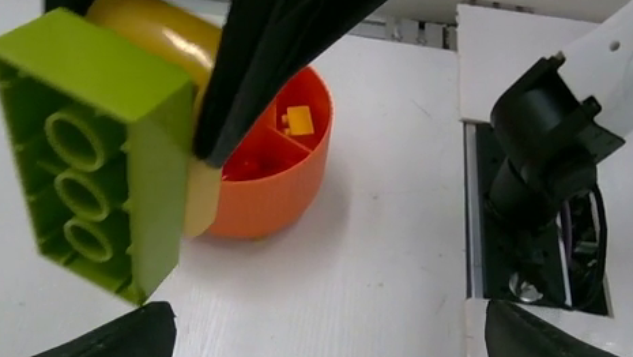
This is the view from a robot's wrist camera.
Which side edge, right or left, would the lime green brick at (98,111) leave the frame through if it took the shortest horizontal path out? left
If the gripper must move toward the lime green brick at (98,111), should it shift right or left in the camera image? left
